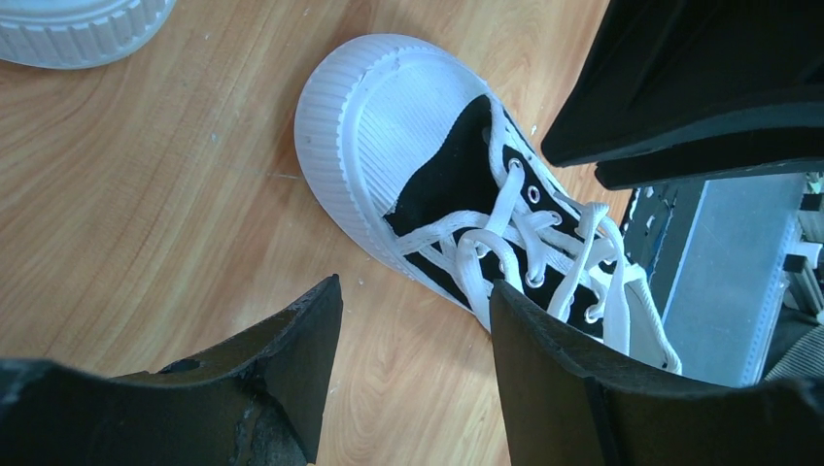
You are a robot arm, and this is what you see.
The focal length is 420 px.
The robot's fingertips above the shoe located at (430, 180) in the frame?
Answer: No.
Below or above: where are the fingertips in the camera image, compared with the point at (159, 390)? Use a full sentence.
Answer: The fingertips appear above the point at (159, 390) in the camera image.
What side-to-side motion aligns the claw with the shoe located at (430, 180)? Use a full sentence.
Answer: Compared with the fingertips, the shoe located at (430, 180) sits off to the side by 0.6 cm right.
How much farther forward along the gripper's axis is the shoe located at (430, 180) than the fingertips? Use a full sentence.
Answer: The axial distance from the jaws to the shoe located at (430, 180) is 4.4 cm.
